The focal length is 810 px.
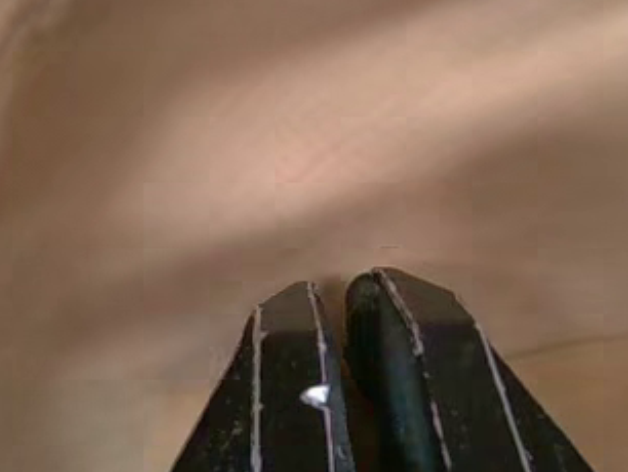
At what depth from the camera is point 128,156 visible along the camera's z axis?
0.324ft

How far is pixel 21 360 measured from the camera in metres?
0.09

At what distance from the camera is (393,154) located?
0.325 feet

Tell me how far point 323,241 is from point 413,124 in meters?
0.02

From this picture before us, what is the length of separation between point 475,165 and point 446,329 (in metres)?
0.03

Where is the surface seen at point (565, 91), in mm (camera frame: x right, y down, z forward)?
(32, -19, 105)

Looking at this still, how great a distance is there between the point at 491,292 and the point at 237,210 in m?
0.03

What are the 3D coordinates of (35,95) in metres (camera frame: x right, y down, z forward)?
(-0.034, -0.017, 0.096)

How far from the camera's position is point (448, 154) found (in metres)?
0.10

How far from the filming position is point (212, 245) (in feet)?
0.31

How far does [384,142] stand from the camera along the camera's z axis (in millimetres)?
100

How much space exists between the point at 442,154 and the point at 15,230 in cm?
5.2

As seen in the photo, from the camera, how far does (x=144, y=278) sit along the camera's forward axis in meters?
0.09

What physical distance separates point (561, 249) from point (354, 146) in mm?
27

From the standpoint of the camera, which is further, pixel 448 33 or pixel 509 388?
pixel 448 33

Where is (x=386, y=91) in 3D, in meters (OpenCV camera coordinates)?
(0.009, -0.019, 0.104)

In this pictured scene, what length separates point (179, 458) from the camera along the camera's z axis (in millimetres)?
80

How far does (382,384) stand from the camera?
93 millimetres
